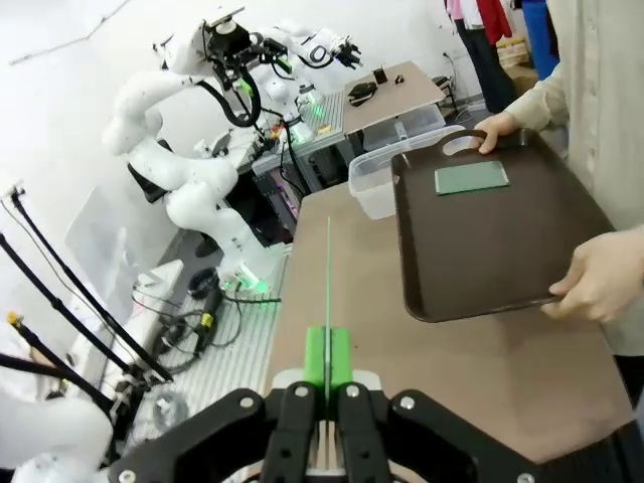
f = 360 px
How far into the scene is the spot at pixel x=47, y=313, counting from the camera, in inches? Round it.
Roughly 68in

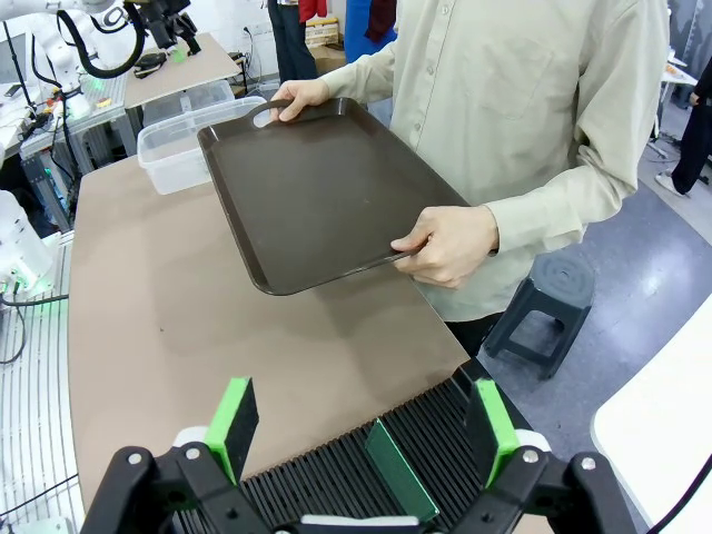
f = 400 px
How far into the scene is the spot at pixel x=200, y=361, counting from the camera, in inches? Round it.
Roughly 22in

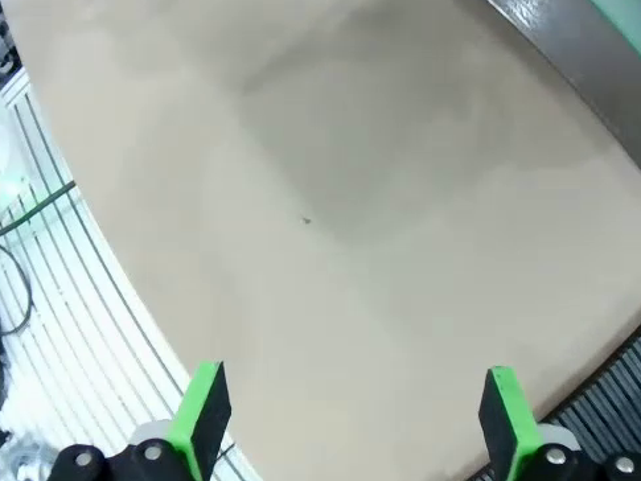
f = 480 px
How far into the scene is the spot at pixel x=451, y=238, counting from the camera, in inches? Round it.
Roughly 16in

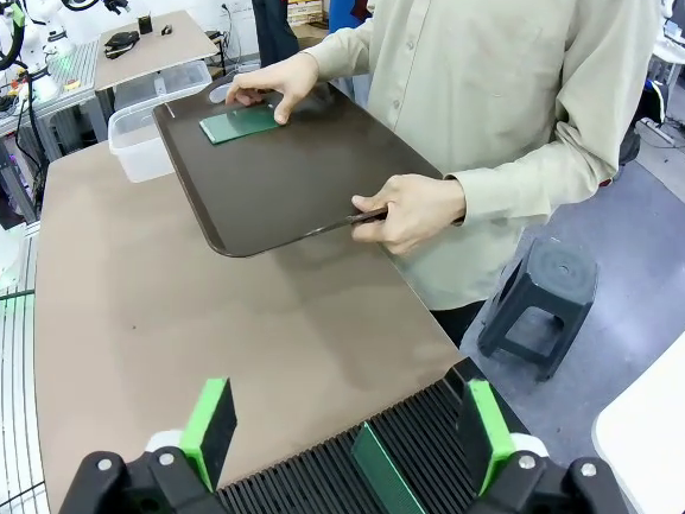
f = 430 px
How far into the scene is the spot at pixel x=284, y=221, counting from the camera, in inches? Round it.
Roughly 18in

